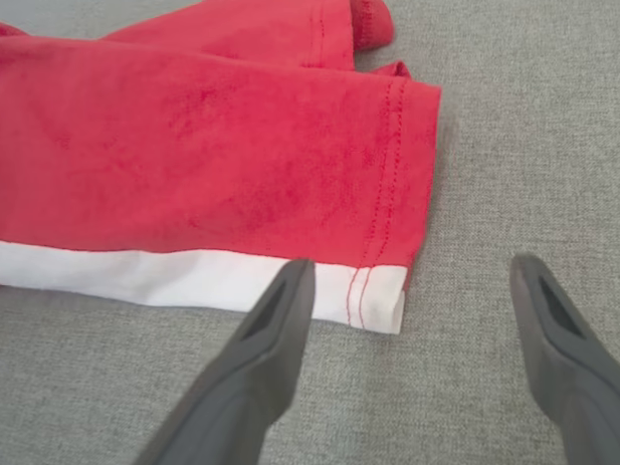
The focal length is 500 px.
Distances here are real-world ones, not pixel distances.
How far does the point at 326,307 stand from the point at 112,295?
0.089 m

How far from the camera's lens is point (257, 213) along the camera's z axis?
0.186 m

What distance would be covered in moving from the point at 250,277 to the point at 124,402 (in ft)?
0.204

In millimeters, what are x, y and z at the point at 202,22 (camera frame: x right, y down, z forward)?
(-45, -92, 236)

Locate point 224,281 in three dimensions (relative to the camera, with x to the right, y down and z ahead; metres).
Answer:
(-0.029, 0.018, 0.188)

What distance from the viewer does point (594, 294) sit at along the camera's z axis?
0.472ft

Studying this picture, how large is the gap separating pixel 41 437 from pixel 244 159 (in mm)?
123

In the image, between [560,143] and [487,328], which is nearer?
[487,328]

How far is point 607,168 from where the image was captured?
166mm

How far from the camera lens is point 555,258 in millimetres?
155

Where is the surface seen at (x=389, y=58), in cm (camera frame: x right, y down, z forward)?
(3.8, -8.3, 23.7)

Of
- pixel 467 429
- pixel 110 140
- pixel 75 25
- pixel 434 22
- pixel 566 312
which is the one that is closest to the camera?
pixel 566 312

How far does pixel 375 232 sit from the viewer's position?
6.74 inches

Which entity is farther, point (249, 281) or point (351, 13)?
point (351, 13)

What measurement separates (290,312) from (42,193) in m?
0.148

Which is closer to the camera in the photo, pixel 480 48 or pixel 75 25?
pixel 480 48

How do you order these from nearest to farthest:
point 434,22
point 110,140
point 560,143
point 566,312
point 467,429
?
point 566,312 → point 467,429 → point 560,143 → point 110,140 → point 434,22

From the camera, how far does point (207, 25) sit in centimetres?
23.4

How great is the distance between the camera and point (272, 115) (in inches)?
7.37

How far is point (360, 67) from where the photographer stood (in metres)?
0.239

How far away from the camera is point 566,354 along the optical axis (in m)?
0.075

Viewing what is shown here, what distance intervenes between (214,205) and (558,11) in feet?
0.596

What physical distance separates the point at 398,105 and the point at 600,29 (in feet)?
0.379
